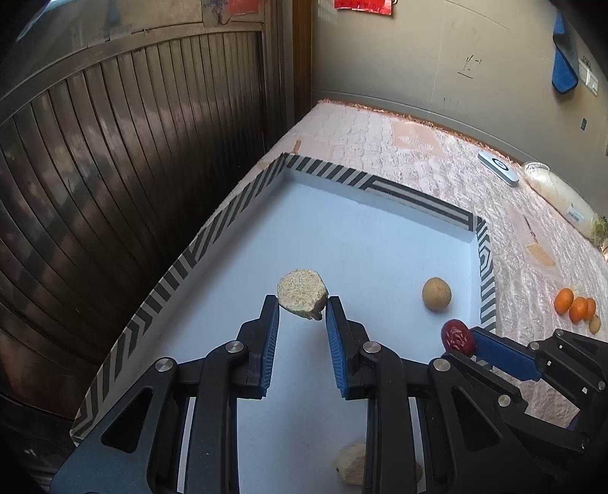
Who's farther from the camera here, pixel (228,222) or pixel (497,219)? pixel (497,219)
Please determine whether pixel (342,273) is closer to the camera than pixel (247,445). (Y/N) N
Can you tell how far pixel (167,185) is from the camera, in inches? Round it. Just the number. 11
